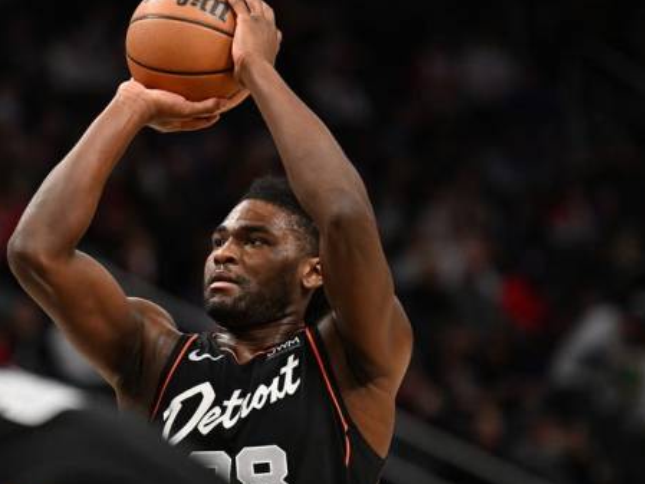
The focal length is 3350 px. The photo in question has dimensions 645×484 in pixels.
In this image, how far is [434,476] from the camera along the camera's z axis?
22137mm

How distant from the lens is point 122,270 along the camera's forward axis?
2341 centimetres

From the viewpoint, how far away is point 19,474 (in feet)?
16.6

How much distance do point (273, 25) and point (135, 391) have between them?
3.94 ft

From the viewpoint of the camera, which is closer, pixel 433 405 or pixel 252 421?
pixel 252 421

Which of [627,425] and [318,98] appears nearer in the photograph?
[627,425]

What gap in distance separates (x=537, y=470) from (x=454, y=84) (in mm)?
11849

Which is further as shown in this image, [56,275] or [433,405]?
[433,405]

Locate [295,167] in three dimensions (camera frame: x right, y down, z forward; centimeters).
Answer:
(-7, -19, 852)

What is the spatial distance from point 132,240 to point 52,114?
3.53 metres

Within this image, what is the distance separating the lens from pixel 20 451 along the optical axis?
512 centimetres

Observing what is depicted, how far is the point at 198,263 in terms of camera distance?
2424 centimetres

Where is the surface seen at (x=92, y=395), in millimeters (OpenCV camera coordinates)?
(-1388, 928, 20215)

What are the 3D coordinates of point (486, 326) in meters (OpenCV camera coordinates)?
(1.25, 0.65, 25.64)

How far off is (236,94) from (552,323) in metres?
17.8

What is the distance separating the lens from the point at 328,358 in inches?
341

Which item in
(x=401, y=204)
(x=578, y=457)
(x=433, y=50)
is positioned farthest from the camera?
(x=433, y=50)

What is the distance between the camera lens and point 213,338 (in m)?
9.30

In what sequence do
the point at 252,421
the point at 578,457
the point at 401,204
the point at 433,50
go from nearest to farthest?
the point at 252,421 < the point at 578,457 < the point at 401,204 < the point at 433,50

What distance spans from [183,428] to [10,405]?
343 centimetres

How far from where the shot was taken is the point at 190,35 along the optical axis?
9.26 m

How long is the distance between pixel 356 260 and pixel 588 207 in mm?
21609

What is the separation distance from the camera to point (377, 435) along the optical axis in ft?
28.3
